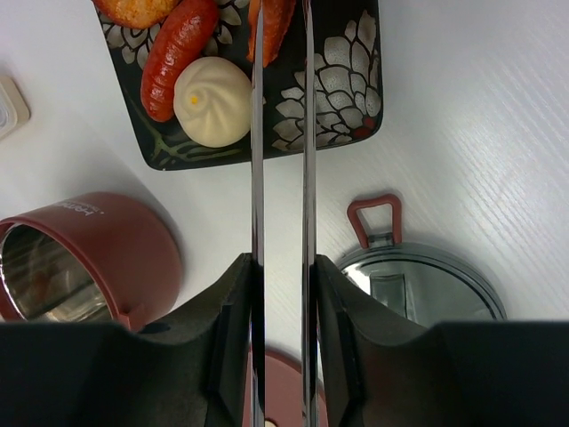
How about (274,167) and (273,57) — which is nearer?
(273,57)

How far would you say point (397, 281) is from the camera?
0.808ft

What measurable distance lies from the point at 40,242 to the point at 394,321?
350 millimetres

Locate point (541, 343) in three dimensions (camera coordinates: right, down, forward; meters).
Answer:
(0.024, 0.012, 0.033)

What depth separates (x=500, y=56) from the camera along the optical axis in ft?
0.646

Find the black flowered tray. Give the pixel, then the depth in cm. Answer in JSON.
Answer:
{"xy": [351, 89], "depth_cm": 21.6}

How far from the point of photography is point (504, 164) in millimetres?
215

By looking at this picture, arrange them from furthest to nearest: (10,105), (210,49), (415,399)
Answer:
(10,105) > (210,49) > (415,399)

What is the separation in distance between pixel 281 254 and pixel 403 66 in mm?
168

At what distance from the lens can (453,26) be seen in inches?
7.84

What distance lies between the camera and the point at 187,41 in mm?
226

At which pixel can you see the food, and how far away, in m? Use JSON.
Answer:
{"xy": [212, 100], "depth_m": 0.220}

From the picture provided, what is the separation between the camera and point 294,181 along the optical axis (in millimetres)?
268

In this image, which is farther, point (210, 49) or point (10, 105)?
point (10, 105)

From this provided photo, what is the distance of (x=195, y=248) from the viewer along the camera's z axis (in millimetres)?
327

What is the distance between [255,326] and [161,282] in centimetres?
19.2

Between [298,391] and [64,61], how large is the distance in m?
0.373

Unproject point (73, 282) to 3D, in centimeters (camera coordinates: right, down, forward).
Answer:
(-21.9, 6.6, 35.1)

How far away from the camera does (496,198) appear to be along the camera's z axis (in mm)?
223
